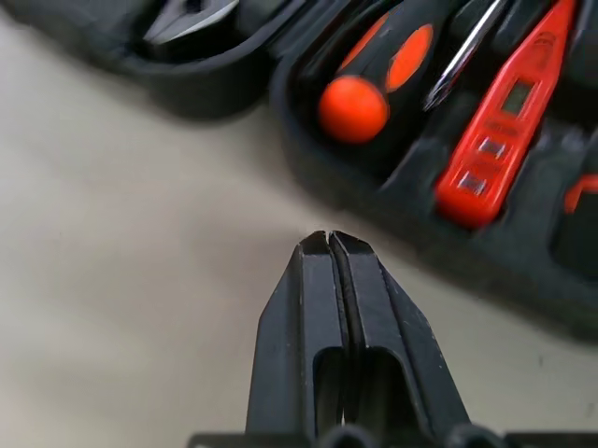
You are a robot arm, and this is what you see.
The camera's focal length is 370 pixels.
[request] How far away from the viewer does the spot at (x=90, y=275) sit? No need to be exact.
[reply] Depth: 4 in.
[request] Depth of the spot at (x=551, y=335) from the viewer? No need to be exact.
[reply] About 4 in from the camera.
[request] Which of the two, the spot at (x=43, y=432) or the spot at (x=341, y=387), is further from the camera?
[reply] That's the spot at (x=43, y=432).
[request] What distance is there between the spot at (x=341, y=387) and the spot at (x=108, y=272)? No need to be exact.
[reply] Roughly 3 in in a straight line.
